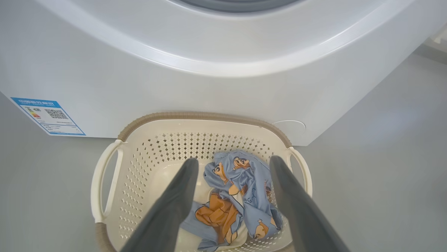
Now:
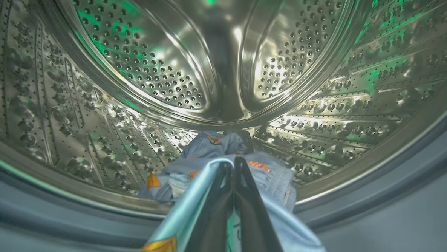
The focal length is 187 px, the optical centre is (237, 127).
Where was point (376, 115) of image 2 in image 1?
out of view
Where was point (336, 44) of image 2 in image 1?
out of view
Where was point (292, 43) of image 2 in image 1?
out of view
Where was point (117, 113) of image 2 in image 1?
out of view
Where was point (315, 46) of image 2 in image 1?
out of view
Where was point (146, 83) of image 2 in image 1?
out of view
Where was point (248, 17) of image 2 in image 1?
out of view
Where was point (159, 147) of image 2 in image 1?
out of view
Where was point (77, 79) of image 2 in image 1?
out of view
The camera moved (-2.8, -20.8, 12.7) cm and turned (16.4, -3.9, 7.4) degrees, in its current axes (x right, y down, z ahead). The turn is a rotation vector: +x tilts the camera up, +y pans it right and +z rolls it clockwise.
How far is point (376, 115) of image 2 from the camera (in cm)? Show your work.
Match in image 1: out of view, so can't triangulate
Depth ≈ 27.1 cm
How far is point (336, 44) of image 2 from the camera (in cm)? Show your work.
Match in image 1: out of view, so can't triangulate
Depth ≈ 35.9 cm
